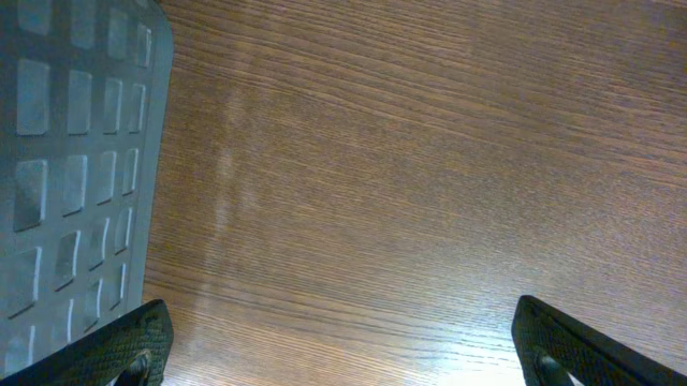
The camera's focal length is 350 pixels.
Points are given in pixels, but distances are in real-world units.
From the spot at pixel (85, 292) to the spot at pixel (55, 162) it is 0.077 metres.
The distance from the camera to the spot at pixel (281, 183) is 0.248 metres.
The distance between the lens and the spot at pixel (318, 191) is 0.247 metres.
